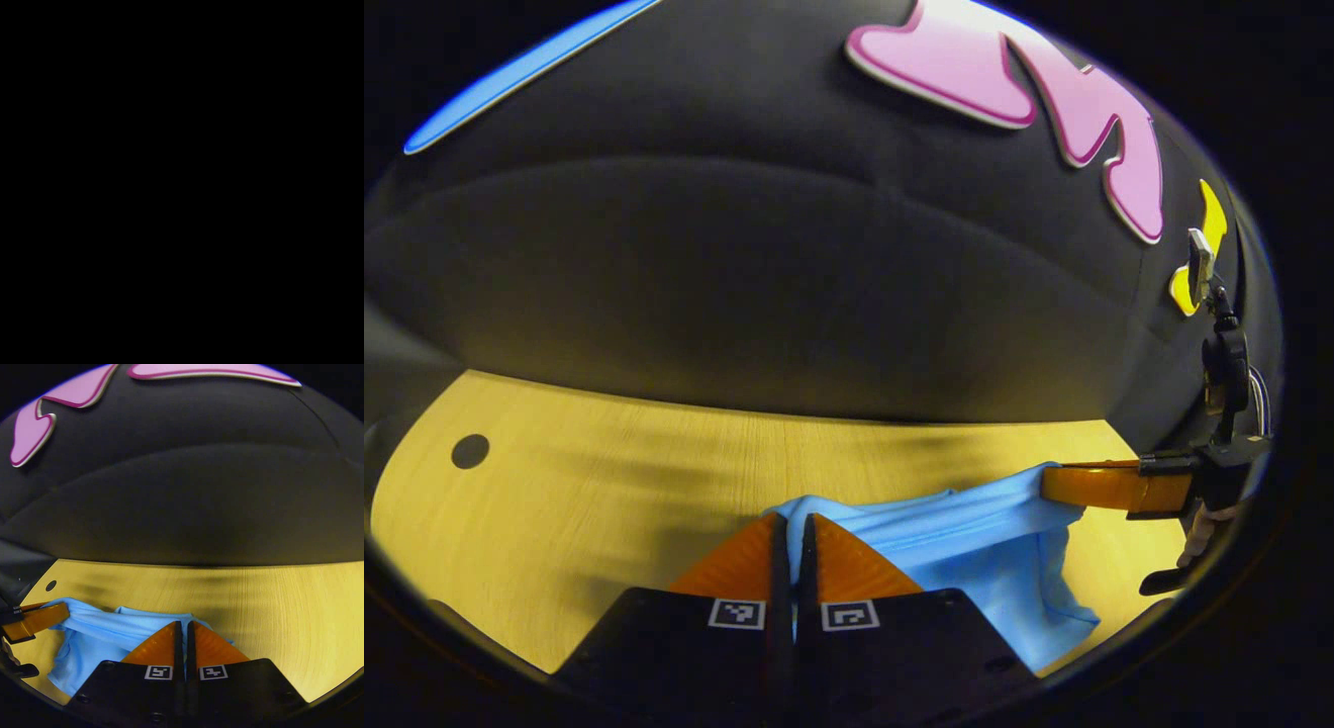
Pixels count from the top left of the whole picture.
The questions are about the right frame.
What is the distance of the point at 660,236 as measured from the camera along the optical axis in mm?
147

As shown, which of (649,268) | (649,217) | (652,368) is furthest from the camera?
(652,368)

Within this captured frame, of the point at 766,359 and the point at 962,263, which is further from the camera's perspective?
the point at 766,359

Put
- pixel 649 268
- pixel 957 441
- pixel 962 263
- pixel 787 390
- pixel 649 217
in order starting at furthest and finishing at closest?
pixel 957 441 → pixel 787 390 → pixel 962 263 → pixel 649 268 → pixel 649 217

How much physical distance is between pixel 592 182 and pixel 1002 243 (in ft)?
0.81

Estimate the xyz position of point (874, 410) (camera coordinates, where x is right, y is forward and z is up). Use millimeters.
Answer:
(28, 335, -55)

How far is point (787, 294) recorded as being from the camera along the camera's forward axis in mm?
199

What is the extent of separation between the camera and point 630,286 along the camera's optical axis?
17.0 centimetres

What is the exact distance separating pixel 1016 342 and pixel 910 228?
6.41 inches

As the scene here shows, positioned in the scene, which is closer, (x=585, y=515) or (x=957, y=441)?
(x=585, y=515)

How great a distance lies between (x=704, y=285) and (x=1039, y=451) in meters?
0.45

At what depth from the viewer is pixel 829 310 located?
217 millimetres

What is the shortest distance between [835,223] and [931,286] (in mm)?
83

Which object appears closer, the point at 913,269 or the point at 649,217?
the point at 649,217

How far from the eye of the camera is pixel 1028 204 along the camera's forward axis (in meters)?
0.16

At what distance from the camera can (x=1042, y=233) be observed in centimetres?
17.6

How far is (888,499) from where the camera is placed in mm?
266

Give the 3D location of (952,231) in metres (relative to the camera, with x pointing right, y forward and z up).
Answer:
(0.066, 0.176, 0.090)

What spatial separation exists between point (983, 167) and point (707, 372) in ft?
0.87

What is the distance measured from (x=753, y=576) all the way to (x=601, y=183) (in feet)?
0.71

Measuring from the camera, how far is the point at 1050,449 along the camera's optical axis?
384mm

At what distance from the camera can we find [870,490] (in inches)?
10.60

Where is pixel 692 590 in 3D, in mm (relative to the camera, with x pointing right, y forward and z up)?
(-42, 63, -75)
